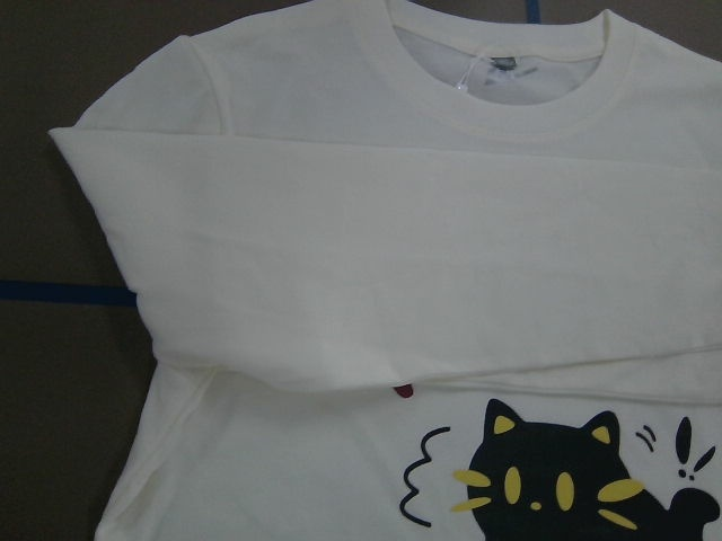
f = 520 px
(1) Of the two, the point at <539, 127> and the point at <42, 168>, which one is farther back? Return JSON.
Solution: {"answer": "point at <539, 127>"}
(2) Distance of the point at <41, 353> from the lens (metres)? No need to be exact. Return JSON.
Solution: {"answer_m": 0.26}
(3) Which is closer: the point at <693, 223>, the point at <191, 321>? Return JSON.
Solution: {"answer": "point at <191, 321>"}
(4) Compute the depth of the point at <702, 366> in camera coordinates. In metres, please. No need to be exact. Return JSON.
Solution: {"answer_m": 0.32}
(5) Compute the depth of the point at <289, 335> in camera coordinates. In metres, please. No need to be exact. Return JSON.
Solution: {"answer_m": 0.28}
